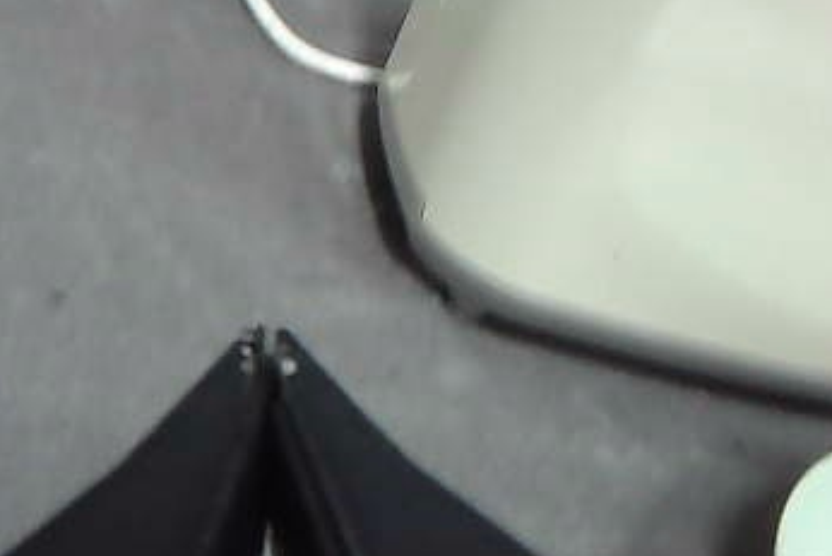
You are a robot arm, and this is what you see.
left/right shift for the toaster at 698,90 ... right: 117mm
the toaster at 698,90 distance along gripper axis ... 168mm
